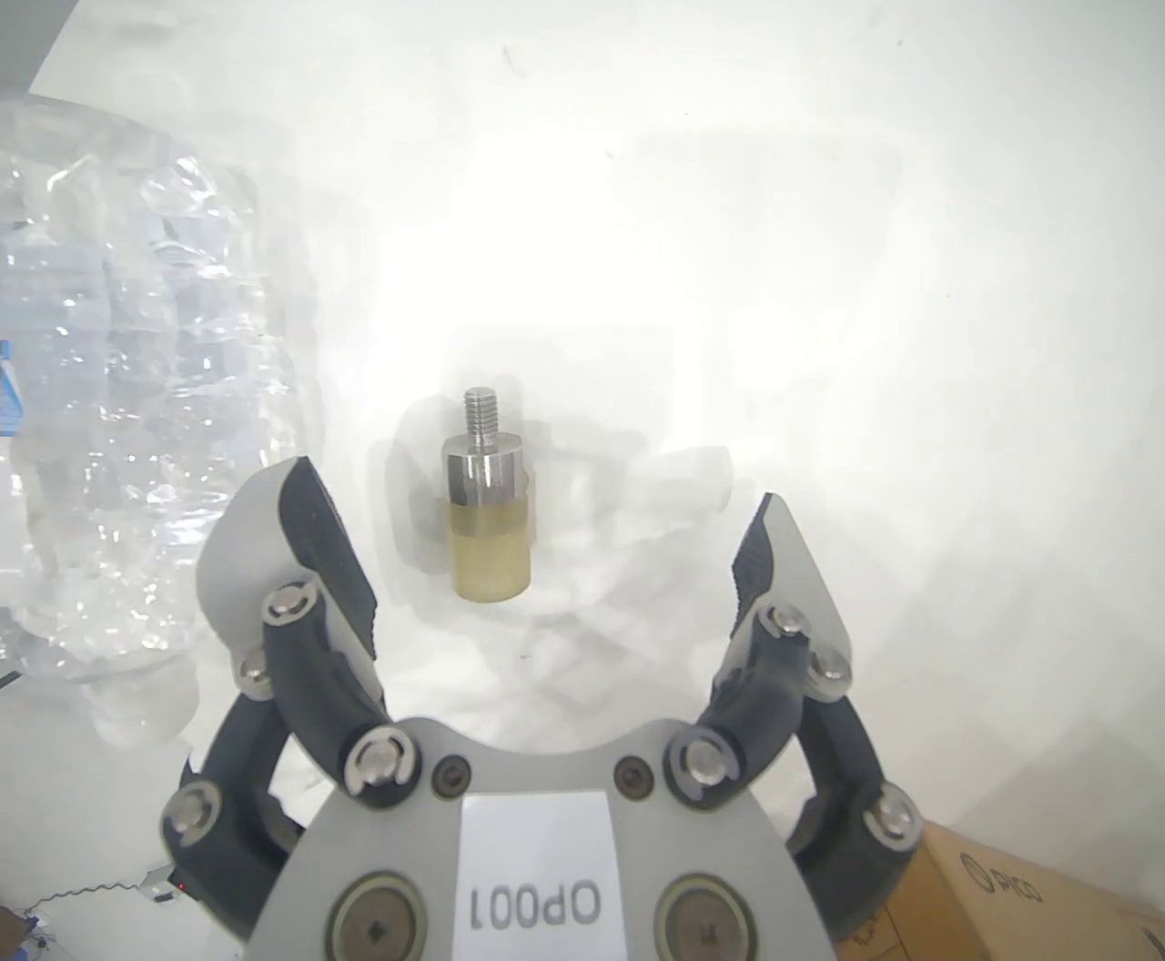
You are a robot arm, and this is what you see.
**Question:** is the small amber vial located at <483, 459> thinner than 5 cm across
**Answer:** Yes

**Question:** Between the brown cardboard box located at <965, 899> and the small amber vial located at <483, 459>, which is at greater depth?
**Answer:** brown cardboard box

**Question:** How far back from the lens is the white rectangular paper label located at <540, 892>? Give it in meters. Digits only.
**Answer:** 0.054

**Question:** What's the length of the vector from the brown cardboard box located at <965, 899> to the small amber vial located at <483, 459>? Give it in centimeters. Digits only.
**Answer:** 25.1

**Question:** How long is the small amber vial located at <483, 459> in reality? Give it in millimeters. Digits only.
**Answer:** 66

